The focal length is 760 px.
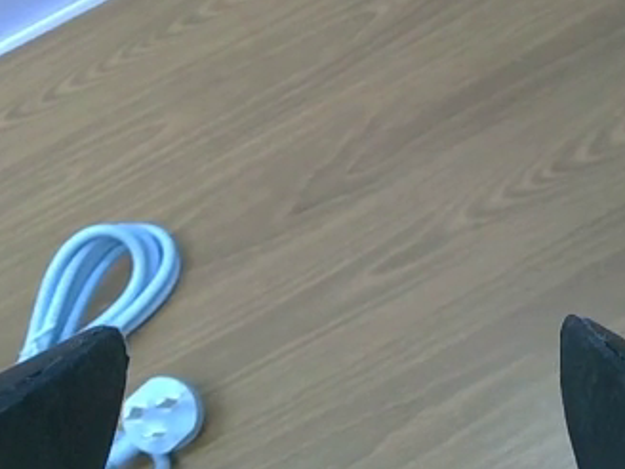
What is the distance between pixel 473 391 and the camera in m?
0.352

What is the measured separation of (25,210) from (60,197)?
24 millimetres

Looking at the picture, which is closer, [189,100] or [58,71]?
[189,100]

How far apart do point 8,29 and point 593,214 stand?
17.53 inches

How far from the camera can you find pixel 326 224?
1.375 ft

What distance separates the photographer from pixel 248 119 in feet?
1.545

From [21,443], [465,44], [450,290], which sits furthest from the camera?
[465,44]

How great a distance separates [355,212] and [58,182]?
201 millimetres

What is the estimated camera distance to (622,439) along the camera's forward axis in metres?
0.109

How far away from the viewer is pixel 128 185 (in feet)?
1.552

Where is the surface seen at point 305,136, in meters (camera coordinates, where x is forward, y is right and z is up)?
(0.453, -0.003, 0.058)

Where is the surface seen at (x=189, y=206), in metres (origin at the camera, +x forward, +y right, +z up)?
(0.452, -0.072, 0.016)

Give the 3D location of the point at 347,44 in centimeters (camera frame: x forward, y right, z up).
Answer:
(47.8, 2.3, 12.0)

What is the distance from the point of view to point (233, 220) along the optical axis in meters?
0.439

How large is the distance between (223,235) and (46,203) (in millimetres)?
129

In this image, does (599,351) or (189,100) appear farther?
(189,100)

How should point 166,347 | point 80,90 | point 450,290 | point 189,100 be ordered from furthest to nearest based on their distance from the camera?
point 80,90 → point 189,100 → point 166,347 → point 450,290

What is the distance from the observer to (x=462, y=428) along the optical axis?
1.134ft

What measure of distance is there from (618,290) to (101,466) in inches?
11.16

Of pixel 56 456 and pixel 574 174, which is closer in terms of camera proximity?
pixel 56 456

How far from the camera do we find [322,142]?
0.447 m

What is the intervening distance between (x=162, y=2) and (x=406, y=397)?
34.1 centimetres

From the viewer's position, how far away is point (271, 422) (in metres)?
0.374
